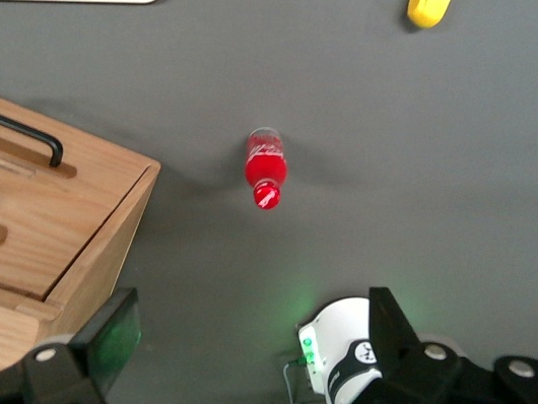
Where does the bottle at (x=265, y=170) lie vertically with respect to the gripper's line of approach, according to the wrist camera? I need it in inches.
up 0.2
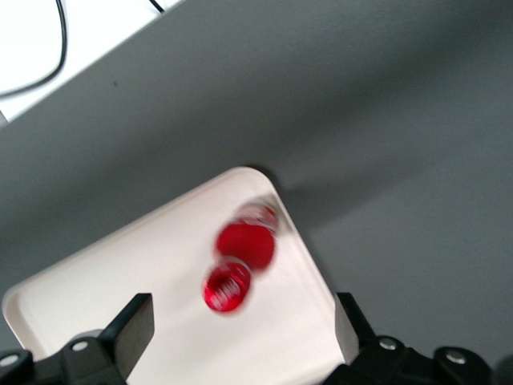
Where does the tray at (x=278, y=341) lie vertically with respect to the gripper's line of approach, according to the wrist camera? I need it in inches.
down 5.8
